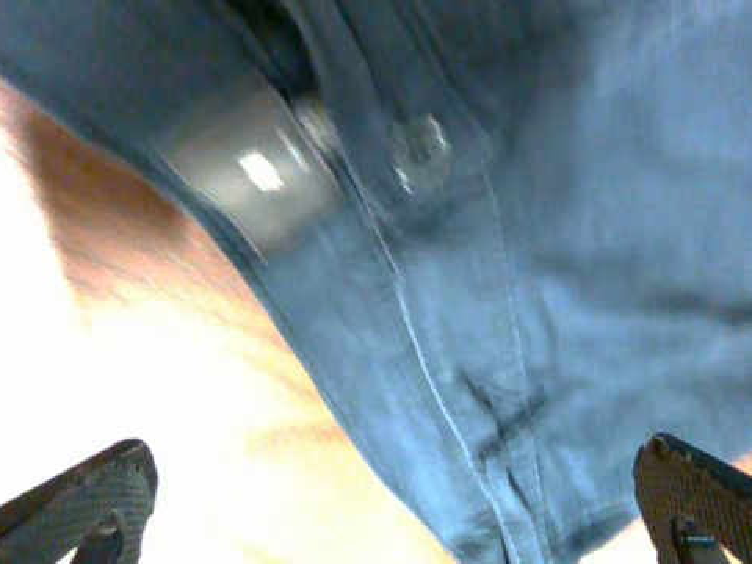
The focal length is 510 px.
Input: in gripper-cam coordinates, is the button at <419, 143> an up move or a down move? Answer in a sentence.
Output: For the fingers to point right at the button at <419, 143>, the wrist-cam view says move up.
Input: distance gripper fingertips→the denim at <624, 289>? Report lengths in centimetres. Tell me briefly.
Output: Distance from the fingertips to the denim at <624, 289>: 15.5 centimeters.
Input: Find the left/right offset of the button at <419, 143> relative to the tips of the gripper. Report lengths in centimetres. Answer in a sentence.
Output: The lateral offset of the button at <419, 143> from the gripper fingertips is 0.7 centimeters to the right.
